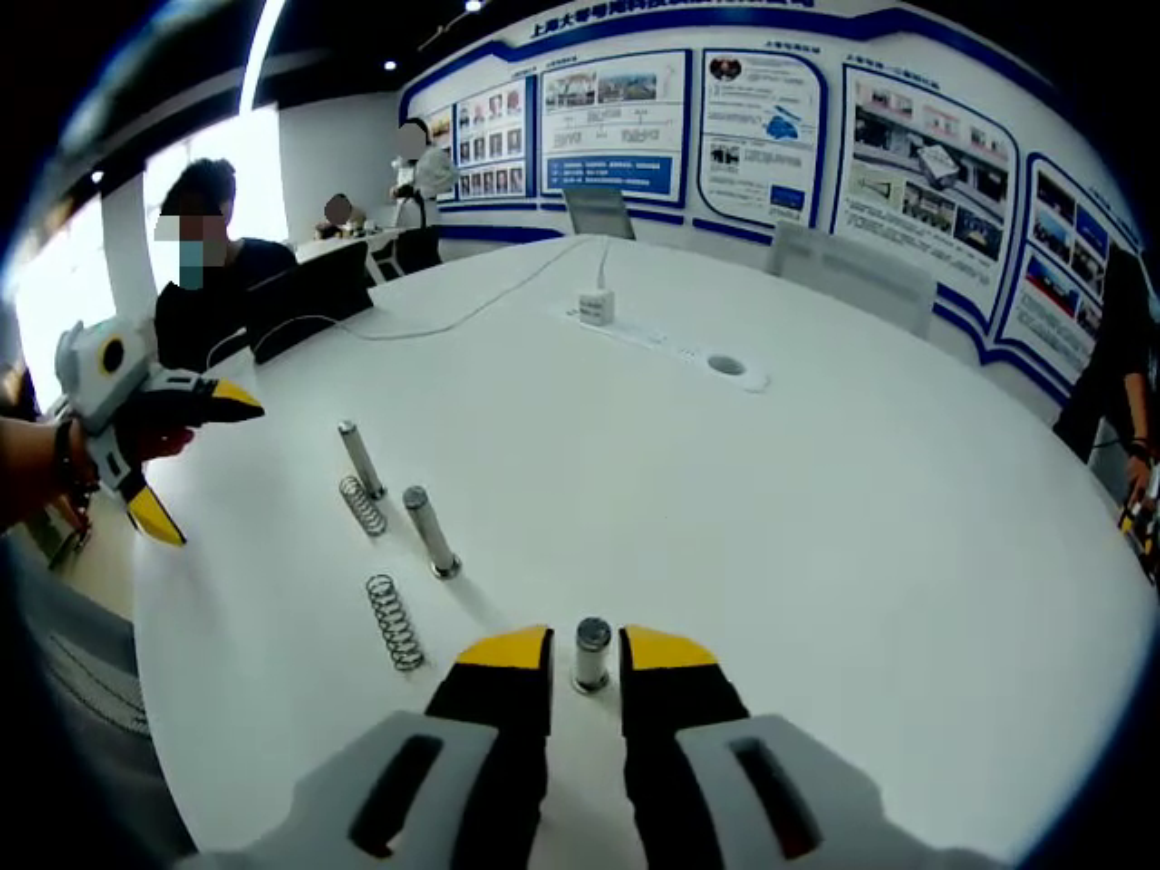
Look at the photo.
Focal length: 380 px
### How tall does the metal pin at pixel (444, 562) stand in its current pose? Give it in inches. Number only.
2.3

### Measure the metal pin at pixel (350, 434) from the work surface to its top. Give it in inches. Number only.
2.2

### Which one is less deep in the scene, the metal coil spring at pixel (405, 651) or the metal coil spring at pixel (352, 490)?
metal coil spring at pixel (405, 651)

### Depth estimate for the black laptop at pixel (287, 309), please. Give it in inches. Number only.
16.4

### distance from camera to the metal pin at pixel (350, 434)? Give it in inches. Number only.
7.5

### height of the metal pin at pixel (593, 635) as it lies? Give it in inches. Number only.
2.3

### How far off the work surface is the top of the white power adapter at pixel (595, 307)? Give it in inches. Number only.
1.6

